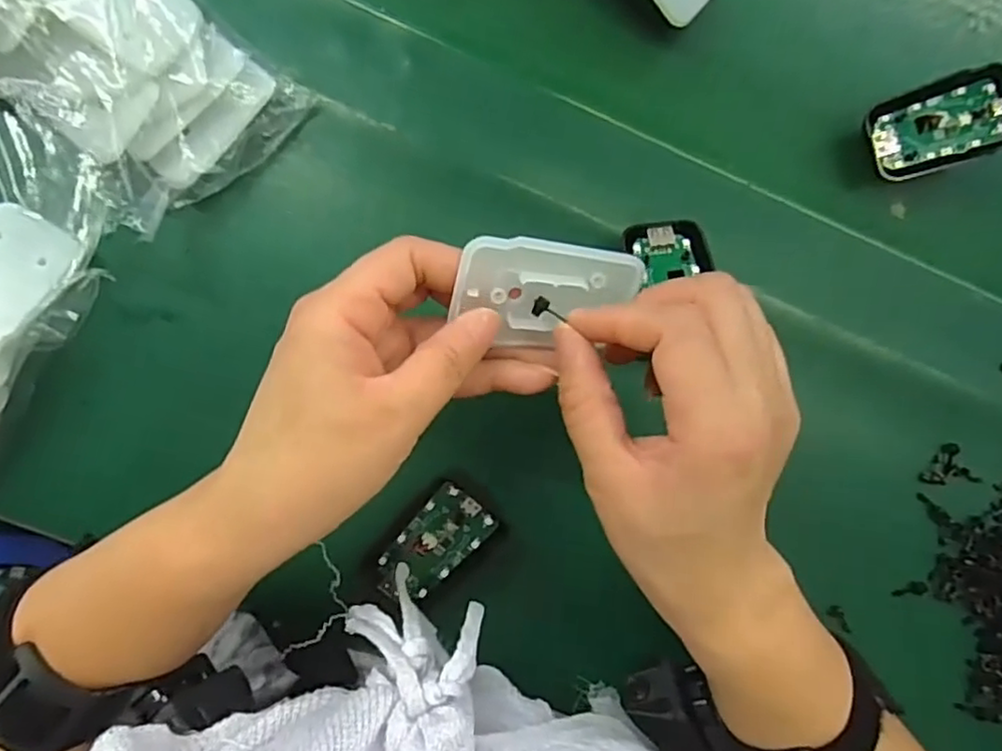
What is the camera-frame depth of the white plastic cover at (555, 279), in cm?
23.8
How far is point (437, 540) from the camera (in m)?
0.31
